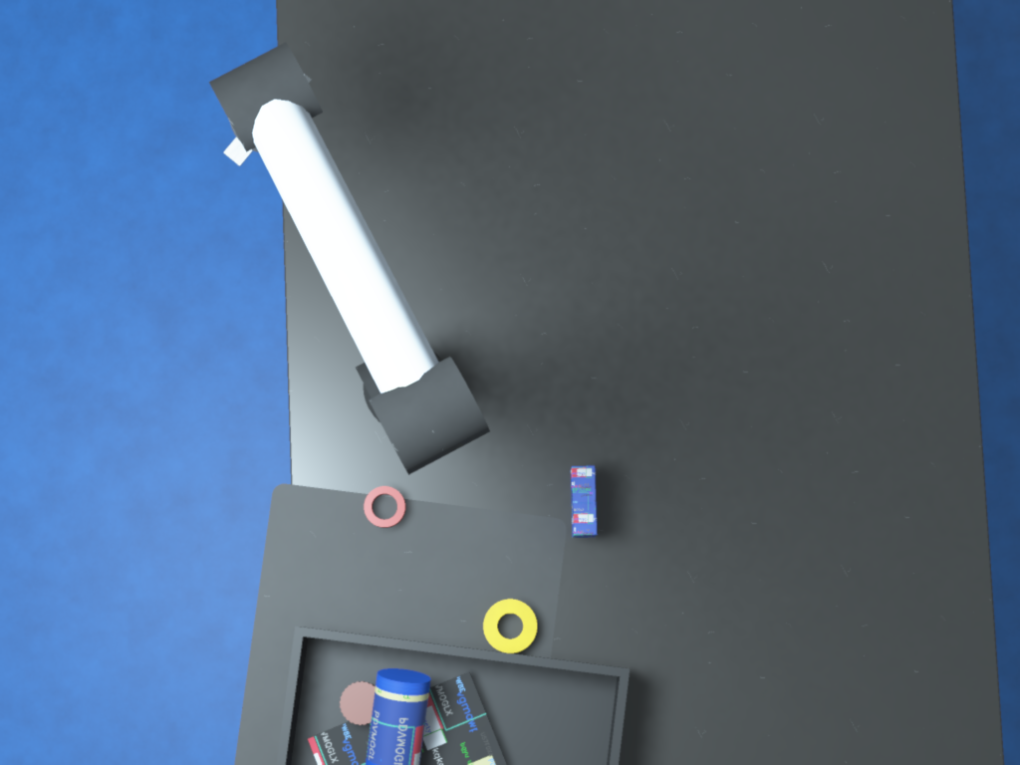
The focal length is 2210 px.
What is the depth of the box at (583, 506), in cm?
264.6
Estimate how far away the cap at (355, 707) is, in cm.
269.5
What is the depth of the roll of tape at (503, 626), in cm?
266.9
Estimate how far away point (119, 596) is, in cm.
355.1
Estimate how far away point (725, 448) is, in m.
2.727
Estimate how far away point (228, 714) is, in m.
3.529
